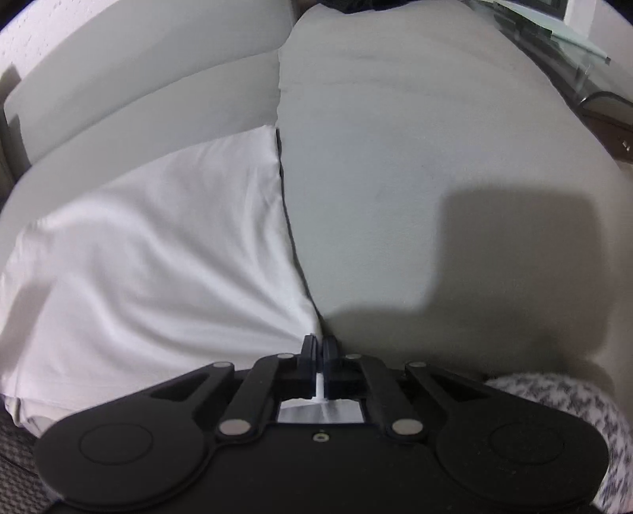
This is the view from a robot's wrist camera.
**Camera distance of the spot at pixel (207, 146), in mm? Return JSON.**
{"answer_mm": 205}

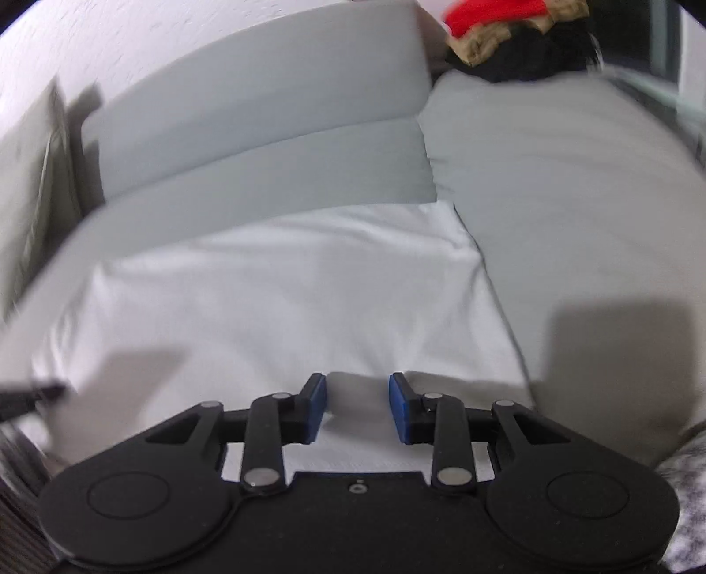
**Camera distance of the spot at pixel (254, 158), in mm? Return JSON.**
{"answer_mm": 463}

